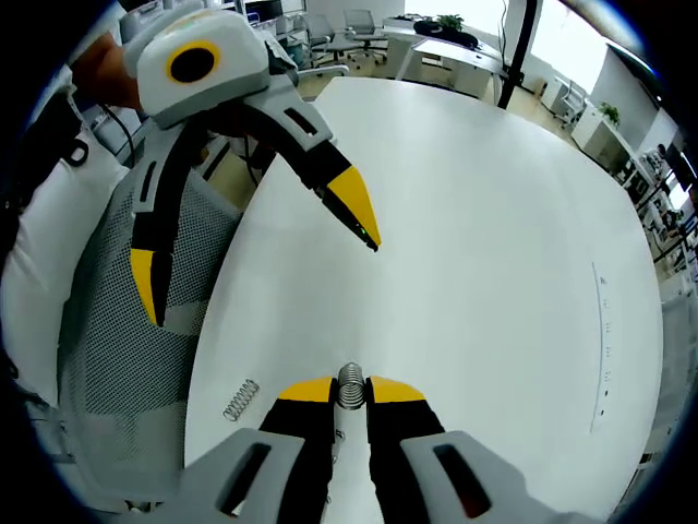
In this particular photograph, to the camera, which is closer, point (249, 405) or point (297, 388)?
point (297, 388)

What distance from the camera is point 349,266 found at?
24.1 cm

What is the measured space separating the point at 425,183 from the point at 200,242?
302 mm

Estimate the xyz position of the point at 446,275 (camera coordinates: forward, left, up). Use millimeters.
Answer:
(235, -101, -5)

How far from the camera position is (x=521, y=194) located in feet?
0.934

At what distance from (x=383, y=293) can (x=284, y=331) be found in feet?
0.349

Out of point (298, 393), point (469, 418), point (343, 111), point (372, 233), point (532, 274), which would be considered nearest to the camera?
point (298, 393)

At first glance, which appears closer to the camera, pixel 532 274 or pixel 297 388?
pixel 297 388

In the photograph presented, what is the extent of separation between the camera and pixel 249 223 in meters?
0.267

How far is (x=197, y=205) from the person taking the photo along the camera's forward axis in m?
0.223

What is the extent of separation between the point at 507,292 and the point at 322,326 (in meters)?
0.213

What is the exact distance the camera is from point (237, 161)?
1.415 metres

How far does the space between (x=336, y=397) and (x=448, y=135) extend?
0.425m

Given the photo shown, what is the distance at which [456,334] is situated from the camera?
21.1 centimetres

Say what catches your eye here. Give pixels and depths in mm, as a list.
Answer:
- coil [351,383]: 110 mm

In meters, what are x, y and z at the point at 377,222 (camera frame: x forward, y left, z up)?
(0.262, -0.029, 0.057)

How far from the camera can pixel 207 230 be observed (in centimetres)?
24.2

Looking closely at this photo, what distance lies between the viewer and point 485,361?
197 millimetres
